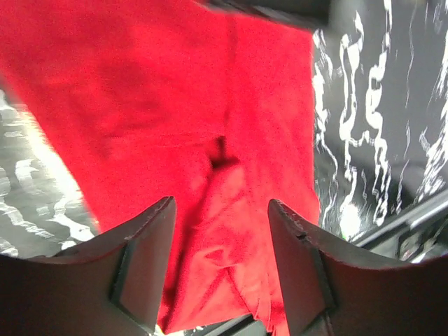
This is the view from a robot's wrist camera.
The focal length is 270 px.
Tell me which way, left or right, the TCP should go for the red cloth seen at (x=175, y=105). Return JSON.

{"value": "left"}

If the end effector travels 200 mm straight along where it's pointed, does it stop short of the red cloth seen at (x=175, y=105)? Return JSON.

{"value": false}

